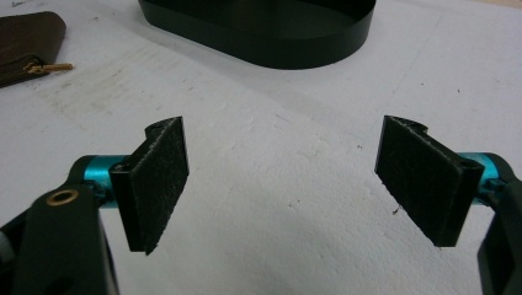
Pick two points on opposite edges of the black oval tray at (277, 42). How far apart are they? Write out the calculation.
True size ≈ 19.1 cm
Edges: (179, 34), (366, 34)
Apparent size = 366 − 179 = 187 px
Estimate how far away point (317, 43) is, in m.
0.219
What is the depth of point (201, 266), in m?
0.139
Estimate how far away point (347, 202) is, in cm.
15.4
